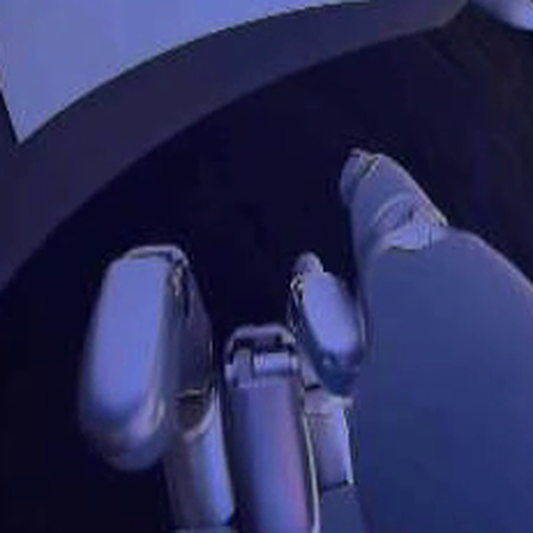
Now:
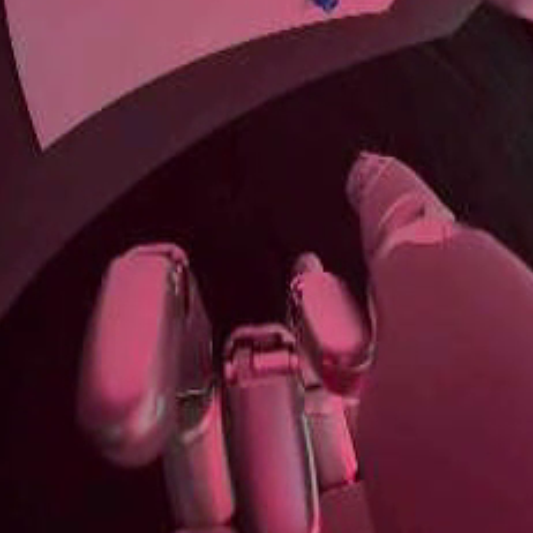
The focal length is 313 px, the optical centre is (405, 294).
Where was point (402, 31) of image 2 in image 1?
[393, 19]
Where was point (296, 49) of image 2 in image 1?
[283, 37]
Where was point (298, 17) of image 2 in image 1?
[284, 2]
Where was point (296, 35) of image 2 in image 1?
[283, 22]
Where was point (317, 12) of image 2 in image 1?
out of view
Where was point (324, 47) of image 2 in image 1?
[312, 35]
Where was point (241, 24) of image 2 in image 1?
[224, 9]
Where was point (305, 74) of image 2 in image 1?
[293, 63]
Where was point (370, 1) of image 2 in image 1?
out of view
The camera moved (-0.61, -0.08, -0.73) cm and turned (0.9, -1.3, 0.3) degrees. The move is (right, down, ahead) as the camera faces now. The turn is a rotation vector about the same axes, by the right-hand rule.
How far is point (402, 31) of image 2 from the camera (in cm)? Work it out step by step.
Same point in image 1: (393, 19)
Lens distortion: too large to triangulate
Depth ≈ 47.8 cm
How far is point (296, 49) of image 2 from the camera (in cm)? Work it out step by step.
Same point in image 1: (283, 37)
Lens distortion: too large to triangulate
Depth ≈ 29.3 cm
